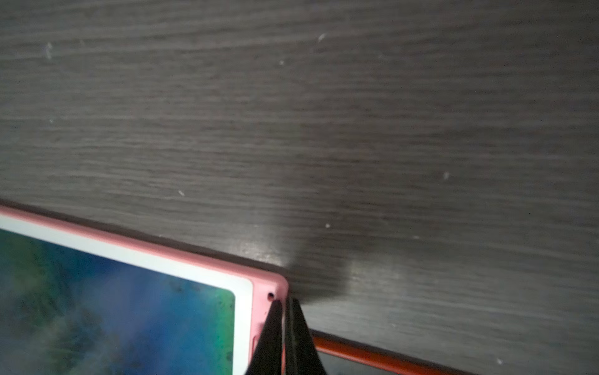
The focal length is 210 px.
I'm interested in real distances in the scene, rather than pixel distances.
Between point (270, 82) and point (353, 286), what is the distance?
3.31 inches

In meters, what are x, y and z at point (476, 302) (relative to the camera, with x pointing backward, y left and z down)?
(-0.083, -0.073, 0.042)

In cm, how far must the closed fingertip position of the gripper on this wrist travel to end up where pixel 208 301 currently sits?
4.3

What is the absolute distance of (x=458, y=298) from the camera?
84mm

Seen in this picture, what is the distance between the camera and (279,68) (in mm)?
72

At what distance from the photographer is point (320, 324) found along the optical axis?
10.1 cm

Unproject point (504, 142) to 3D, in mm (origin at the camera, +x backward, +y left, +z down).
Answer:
(-66, -67, -13)

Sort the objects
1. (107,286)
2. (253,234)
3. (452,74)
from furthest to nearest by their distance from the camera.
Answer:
(107,286) > (253,234) > (452,74)

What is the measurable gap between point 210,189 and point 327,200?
5.0cm

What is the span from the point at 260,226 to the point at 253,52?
6.2 cm

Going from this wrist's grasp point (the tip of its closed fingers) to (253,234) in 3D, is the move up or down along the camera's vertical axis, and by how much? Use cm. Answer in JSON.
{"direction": "up", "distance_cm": 3.1}

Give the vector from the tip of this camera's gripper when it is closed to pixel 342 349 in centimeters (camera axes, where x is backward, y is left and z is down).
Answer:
(-0.5, -2.3, 2.1)

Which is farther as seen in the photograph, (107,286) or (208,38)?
(107,286)

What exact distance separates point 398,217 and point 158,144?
102 millimetres

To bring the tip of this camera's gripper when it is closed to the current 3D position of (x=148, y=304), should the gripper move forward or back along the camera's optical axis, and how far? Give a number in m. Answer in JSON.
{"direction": "forward", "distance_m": 0.019}

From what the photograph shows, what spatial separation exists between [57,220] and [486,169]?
0.652 feet

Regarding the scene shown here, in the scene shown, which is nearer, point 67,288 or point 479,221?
point 479,221

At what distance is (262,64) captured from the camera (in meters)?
0.073

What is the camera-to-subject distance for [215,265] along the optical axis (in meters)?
0.098

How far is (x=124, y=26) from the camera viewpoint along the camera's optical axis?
0.078 m

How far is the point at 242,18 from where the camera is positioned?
70 millimetres

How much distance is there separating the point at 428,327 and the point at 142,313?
14.6cm

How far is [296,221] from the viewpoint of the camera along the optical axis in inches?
3.47

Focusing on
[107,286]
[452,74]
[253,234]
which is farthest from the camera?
[107,286]

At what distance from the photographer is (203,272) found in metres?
0.099

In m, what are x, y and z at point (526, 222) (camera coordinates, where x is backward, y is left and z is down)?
(-0.071, -0.080, 0.011)
